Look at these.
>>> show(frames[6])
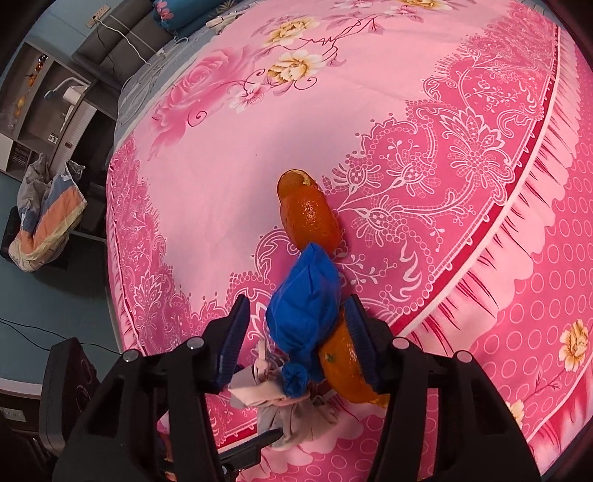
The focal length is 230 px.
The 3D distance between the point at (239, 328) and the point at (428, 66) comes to 0.297 m.
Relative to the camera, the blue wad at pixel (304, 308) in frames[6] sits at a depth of 0.111 m.
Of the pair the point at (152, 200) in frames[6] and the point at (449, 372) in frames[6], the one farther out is the point at (152, 200) in frames[6].
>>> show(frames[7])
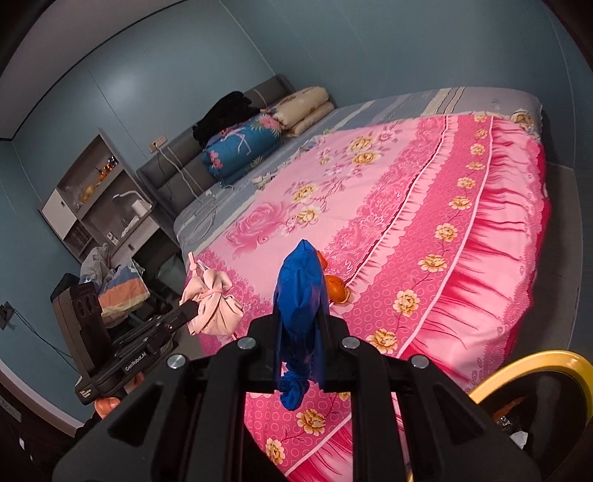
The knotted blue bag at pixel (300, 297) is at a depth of 0.096 m.
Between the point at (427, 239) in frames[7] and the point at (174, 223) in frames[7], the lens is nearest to the point at (427, 239) in frames[7].
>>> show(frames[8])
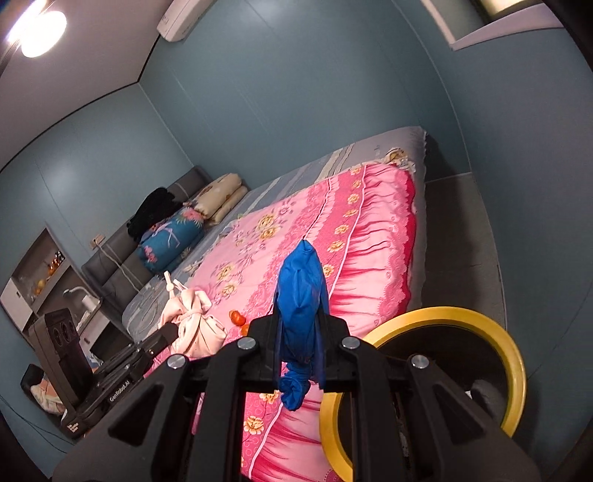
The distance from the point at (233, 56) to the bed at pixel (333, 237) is 1.819 m.
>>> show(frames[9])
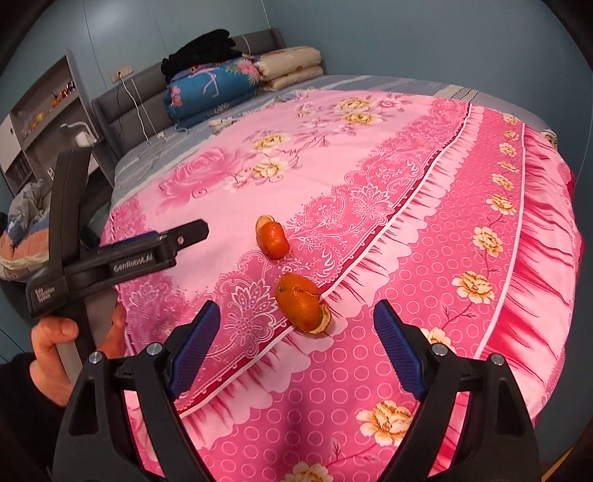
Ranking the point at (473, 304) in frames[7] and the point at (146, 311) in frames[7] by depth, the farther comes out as the point at (146, 311) in frames[7].
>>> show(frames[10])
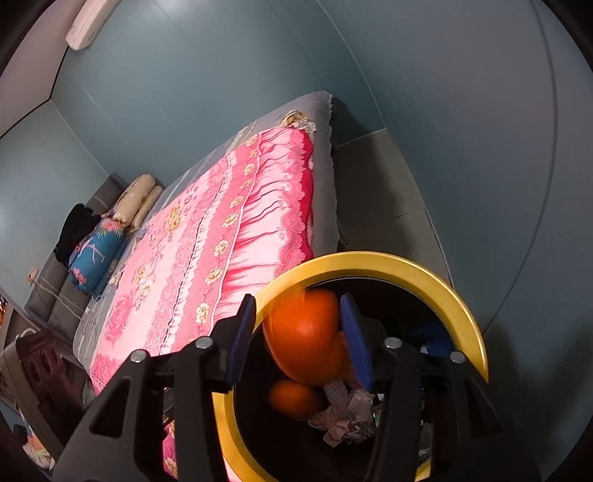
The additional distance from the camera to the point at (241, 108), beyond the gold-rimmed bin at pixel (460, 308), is 1.290 m.
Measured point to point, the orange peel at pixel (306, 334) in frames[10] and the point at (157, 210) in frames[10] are 1.759 m apart.
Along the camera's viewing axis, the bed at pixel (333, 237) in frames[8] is 0.704 m out.
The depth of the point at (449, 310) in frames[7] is 0.289 m.
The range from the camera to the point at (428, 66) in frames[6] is 0.163 m.
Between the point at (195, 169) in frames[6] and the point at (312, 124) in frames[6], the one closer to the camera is the point at (312, 124) in frames[6].
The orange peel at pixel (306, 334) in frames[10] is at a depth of 0.224 m.
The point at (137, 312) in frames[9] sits 0.282 m from the camera.
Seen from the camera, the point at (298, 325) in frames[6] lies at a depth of 0.110 m.
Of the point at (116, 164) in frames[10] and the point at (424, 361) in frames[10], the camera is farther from the point at (116, 164) in frames[10].
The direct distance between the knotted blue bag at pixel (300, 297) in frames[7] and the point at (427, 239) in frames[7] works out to 0.410 m.
